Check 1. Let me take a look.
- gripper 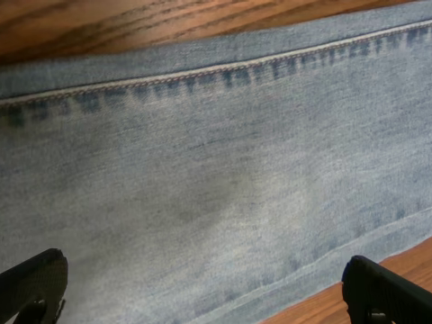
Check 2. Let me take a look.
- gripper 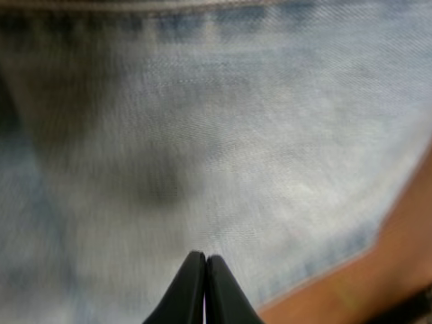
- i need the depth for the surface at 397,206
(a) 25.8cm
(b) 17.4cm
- (a) 25.8cm
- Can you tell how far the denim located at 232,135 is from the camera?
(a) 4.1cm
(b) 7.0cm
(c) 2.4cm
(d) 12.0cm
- (d) 12.0cm
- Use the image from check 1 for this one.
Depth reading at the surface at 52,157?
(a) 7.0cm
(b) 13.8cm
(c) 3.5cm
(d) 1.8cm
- (b) 13.8cm
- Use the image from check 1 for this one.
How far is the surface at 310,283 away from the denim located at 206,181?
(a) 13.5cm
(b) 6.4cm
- (a) 13.5cm
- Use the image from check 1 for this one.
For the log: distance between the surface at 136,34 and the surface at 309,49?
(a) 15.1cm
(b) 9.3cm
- (b) 9.3cm
